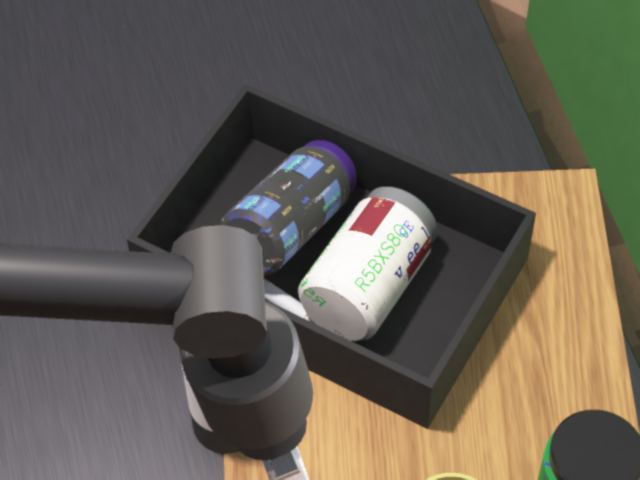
> Compare pixel <280, 359> with pixel <195, 417>: which one is closer to the camera?
Pixel <280, 359>.
> Measure pixel <195, 417> to the jar seen at <368, 264>, straight line. Give it in centimetres. A rough figure will do. Say it as you would aloud.
Twenty centimetres.
> How far does pixel <347, 386> lie from the point of view of this shot? Give it in centimetres. A rough figure will do. Say it as you would aloud.
One hundred thirty-eight centimetres.
> Tell me the distance between pixel <469, 288> and pixel <378, 245>. Give it in centimetres. A rough figure will do. Say it as you would aloud.
Twelve centimetres.
> Find the distance between pixel <343, 309> and the camera. Give it in centimetres. A rough figure will do. Say it as you would aloud.
One hundred thirty-five centimetres.
> Compute the norm of the vector from pixel <93, 132> to pixel <347, 386>. Give it in centimetres. A rough figure will do. Say it as you would aloud.
Thirty-eight centimetres.
